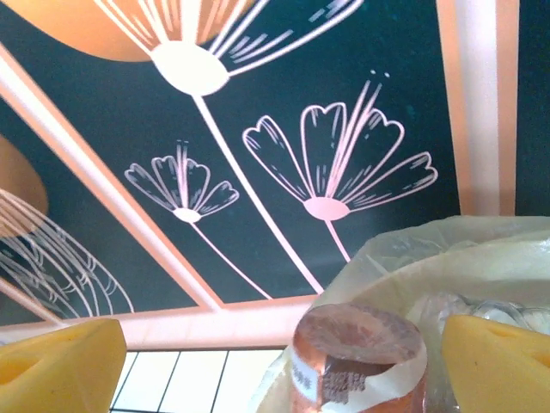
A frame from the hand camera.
[request] Find the gripper displacement, left-right and up-down in the camera view, that aligns it with the orange-tinted bottle. Answer in a sentence.
[reply] Move 31 mm to the right and 38 mm down.
